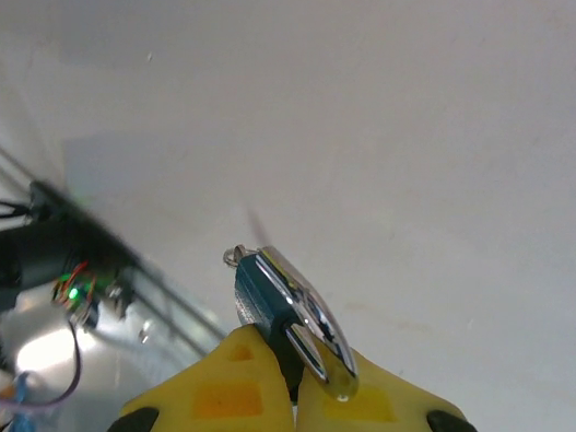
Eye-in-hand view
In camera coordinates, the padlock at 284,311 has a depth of 8.4 centimetres.
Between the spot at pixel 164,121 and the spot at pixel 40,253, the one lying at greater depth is the spot at pixel 40,253.
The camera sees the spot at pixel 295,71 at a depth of 22.0 centimetres.
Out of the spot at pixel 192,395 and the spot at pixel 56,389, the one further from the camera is the spot at pixel 56,389.
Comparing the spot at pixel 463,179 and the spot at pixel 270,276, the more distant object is the spot at pixel 463,179.
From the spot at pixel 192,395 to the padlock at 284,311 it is 2.3 centimetres.
